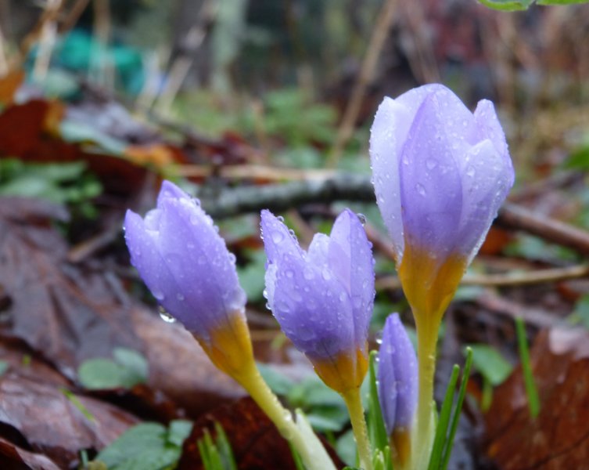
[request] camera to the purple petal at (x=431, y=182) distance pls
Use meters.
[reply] roughly 0.197 m
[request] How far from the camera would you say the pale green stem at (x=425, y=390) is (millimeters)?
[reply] roughly 219 mm
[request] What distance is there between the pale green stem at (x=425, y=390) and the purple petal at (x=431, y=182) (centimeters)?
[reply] roughly 5.0 cm
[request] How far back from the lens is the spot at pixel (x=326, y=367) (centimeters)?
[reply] roughly 20.8 cm
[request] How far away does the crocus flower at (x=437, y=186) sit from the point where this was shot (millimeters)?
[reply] roughly 198 mm
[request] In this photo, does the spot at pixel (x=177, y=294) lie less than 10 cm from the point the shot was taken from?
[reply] no
